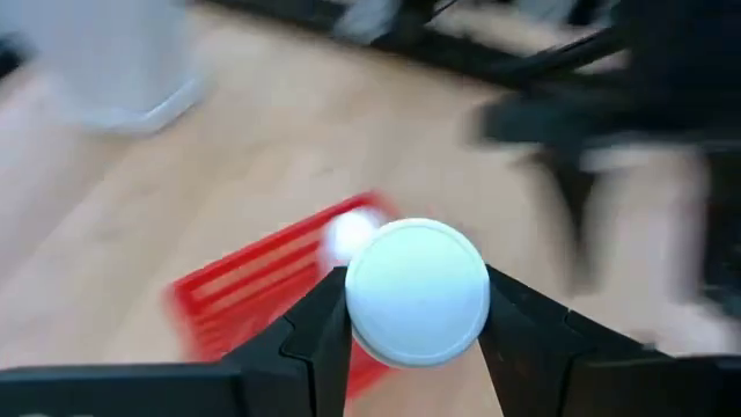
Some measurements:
Prompt: What is the distance between the camera and the small white pill bottle at pixel <418, 289> in inches? Round it. Number only.
Response: 4

Prompt: Does the small white pill bottle at pixel <418, 289> fit in 2 inches of space side to side? Reply YES or NO.
Response: YES

